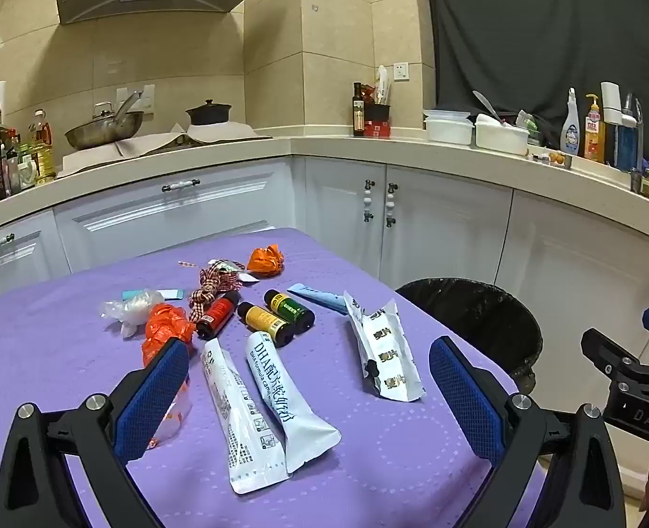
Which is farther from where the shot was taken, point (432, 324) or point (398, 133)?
point (398, 133)

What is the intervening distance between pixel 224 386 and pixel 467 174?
0.593 meters

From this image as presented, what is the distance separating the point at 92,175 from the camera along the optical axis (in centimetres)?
56.4

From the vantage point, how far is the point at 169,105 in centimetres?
109.1

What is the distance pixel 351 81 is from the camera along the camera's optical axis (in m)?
1.140

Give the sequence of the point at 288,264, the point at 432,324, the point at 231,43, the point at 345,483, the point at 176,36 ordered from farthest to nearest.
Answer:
the point at 231,43, the point at 176,36, the point at 288,264, the point at 432,324, the point at 345,483

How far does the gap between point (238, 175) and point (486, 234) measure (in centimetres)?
74.7

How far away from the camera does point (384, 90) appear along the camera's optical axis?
115.2cm

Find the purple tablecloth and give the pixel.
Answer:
(48, 355)

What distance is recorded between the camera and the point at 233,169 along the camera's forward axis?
871 mm

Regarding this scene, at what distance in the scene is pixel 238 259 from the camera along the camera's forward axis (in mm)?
462

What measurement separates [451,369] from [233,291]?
29.3 cm

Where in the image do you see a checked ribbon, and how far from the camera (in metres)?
(213,286), 0.350 metres

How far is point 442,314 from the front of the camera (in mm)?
545

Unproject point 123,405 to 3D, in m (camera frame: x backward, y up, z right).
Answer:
(-0.061, -0.041, -0.056)

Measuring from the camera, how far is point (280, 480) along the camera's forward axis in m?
0.151

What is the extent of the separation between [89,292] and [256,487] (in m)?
0.408

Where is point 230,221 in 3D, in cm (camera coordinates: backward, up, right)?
(-92.9, 14.0, -31.3)

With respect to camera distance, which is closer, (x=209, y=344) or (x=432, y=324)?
(x=209, y=344)
